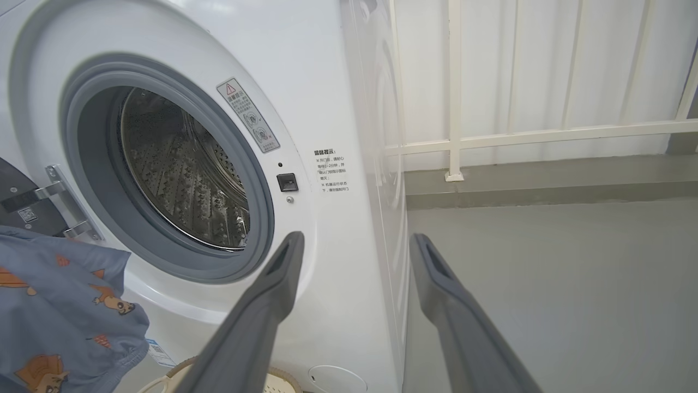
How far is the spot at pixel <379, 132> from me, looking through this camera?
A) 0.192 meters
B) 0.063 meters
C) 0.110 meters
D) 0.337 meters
D
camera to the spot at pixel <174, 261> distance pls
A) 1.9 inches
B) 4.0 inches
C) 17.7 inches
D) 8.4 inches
C
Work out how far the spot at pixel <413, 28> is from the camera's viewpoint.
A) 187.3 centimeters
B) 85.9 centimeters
B
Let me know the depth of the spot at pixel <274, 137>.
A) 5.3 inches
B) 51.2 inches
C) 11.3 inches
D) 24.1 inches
C
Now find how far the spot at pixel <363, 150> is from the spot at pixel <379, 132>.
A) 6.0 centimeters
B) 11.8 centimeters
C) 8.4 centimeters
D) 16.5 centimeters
C
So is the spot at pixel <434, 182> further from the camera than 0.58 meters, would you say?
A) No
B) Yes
B
